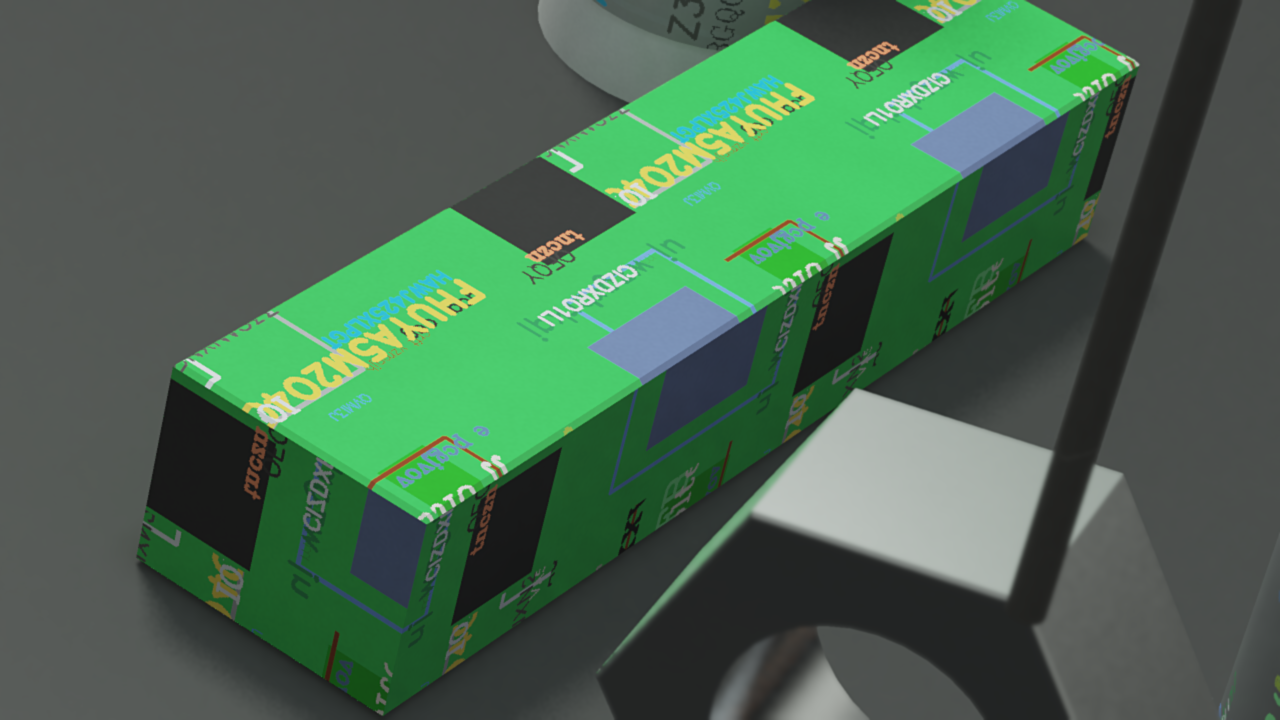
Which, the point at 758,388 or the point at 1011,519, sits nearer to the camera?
the point at 1011,519

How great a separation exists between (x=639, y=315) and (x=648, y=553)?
40 mm

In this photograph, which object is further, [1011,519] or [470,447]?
[470,447]

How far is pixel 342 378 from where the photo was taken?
77.7cm

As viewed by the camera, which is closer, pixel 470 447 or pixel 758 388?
pixel 470 447

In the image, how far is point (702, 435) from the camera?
0.822 meters

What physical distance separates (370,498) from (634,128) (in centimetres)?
11.4

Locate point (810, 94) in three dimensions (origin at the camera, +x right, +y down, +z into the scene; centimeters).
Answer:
(2.8, -4.4, 86.9)

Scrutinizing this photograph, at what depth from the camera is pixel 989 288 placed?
0.894 m

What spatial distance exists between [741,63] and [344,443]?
0.452 ft

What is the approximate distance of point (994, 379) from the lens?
0.880 meters

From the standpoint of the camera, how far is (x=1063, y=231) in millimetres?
910

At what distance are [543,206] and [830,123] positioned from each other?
0.061 m

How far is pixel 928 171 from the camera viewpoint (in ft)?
2.813

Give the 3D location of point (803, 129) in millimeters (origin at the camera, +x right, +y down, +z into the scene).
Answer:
(27, -37, 860)

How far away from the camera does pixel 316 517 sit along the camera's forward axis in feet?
2.515

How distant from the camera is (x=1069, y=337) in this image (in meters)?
0.895
